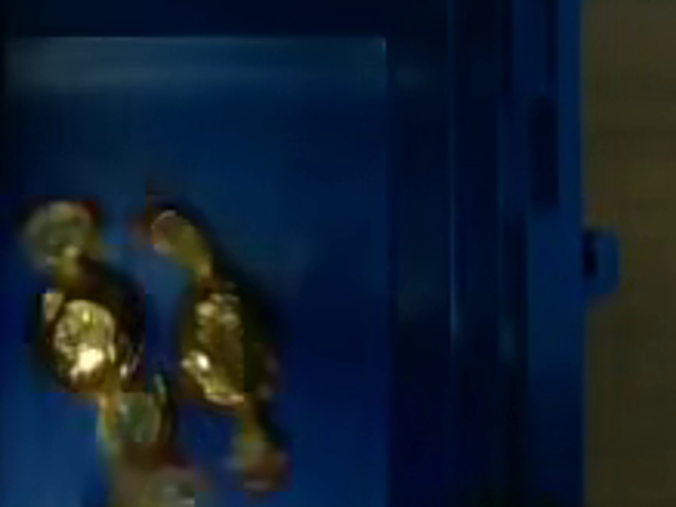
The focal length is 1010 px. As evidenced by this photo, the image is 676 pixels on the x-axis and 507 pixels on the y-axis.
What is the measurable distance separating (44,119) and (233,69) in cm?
4.0

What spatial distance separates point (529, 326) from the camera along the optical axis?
13.0 cm

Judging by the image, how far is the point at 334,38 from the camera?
20.7 cm

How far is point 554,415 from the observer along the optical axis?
130 millimetres

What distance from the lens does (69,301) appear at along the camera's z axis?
19.7 centimetres

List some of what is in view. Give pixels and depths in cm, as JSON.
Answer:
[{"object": "gold candies", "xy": [146, 387], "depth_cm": 20.5}]

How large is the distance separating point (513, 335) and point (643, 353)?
3.81 inches

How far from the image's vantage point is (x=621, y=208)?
0.726 feet

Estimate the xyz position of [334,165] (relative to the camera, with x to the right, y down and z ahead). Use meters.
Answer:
(-0.001, -0.018, 0.211)

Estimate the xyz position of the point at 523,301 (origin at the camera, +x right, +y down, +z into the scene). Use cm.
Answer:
(2.2, 0.6, 13.2)

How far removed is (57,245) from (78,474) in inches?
1.85

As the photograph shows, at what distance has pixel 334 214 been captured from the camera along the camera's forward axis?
211mm

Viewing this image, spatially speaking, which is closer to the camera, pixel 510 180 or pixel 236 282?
pixel 510 180

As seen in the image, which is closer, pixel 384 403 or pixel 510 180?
pixel 510 180

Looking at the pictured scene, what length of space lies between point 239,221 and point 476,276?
0.231 feet

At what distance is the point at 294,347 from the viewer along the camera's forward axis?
0.21 meters

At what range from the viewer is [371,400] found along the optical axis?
21.4cm
